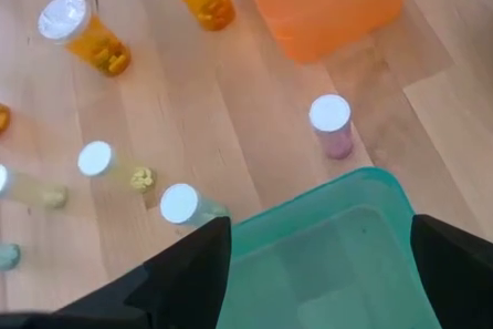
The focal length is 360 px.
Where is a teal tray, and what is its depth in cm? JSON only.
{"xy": [327, 308], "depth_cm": 25.4}
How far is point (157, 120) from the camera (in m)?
0.331
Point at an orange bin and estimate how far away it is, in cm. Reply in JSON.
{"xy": [322, 6], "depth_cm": 25.5}
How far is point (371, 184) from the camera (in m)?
0.237
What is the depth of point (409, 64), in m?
0.298
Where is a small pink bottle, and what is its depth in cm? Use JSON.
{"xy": [329, 113], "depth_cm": 23.1}
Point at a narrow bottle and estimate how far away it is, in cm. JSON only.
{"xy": [71, 27], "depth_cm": 29.3}
